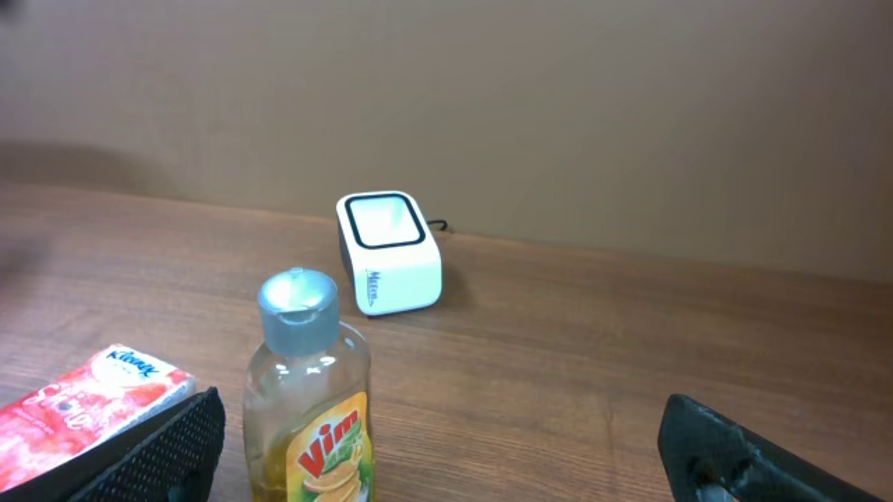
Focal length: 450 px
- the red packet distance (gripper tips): 17.9cm
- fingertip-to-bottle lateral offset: left 5.7cm
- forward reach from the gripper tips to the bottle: 7.1cm
